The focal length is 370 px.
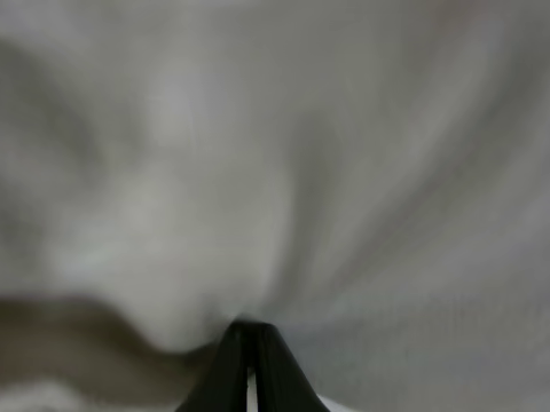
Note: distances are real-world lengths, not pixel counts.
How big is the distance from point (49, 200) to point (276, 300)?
6.8cm

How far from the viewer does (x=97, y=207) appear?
98mm

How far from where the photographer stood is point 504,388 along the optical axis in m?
0.111

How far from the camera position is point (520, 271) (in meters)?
0.100

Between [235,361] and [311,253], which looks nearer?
[235,361]

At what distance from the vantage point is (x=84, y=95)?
89 mm

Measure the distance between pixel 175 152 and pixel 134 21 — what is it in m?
0.031

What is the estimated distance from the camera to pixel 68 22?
82mm

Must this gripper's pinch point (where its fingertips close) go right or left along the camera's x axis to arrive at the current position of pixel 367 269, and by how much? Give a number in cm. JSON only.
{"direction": "right", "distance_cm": 2.9}

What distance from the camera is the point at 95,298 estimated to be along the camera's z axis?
105 millimetres

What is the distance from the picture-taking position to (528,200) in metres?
0.093

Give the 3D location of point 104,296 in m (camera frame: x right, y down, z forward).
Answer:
(-0.049, 0.026, 0.104)

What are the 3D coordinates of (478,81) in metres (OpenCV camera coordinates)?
(0.046, -0.028, 0.086)

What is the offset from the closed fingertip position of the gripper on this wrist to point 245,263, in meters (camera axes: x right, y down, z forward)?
(-0.004, -0.018, 0.008)

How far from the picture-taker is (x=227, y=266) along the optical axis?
103mm

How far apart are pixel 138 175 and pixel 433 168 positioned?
0.075 metres

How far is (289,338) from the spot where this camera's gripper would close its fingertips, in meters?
0.014

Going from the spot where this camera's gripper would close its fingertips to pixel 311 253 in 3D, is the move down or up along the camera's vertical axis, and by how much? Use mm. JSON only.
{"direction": "up", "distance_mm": 22}

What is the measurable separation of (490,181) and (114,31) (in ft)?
0.319

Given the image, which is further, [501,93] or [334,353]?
[334,353]

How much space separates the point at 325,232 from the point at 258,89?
1.59 inches

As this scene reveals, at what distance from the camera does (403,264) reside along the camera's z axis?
10.0cm

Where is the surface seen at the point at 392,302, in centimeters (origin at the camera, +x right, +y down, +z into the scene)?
(3.2, 2.6, 10.3)

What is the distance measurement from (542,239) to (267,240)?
7.0cm
